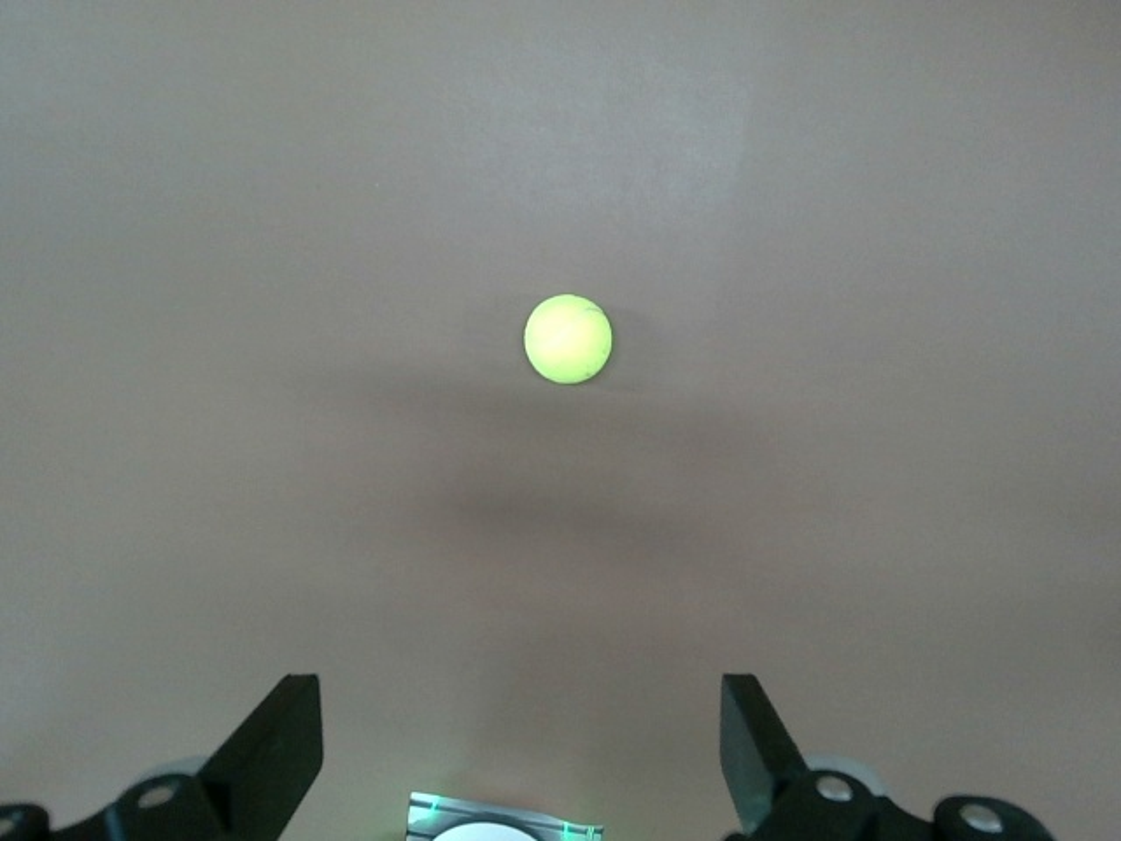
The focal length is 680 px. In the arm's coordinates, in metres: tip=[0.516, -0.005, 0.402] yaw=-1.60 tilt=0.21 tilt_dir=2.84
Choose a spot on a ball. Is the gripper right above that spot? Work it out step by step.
Ball: at (570, 339)
Going straight down, the gripper lands at: (577, 373)
Error right in the image ~ -0.005 m
Error up in the image ~ 0.028 m
Image right, in the arm's axes = (cos(yaw), sin(yaw)) = (cos(-1.60), sin(-1.60)) = (-0.029, -1.000)
Image up, in the arm's axes = (-sin(yaw), cos(yaw)) = (1.000, -0.029)
Move = error right * image right + error up * image up = -0.005 * (-0.029, -1.000) + 0.028 * (1.000, -0.029) = (0.028, 0.004) m
Target = tip + move = (0.516, -0.005) + (0.028, 0.004) = (0.544, -0.001) m
Length of the move = sqrt(0.028**2 + 0.004**2) = 0.028 m
Lined up (within 0.02 m)? 0.028 >= 0.02, so no
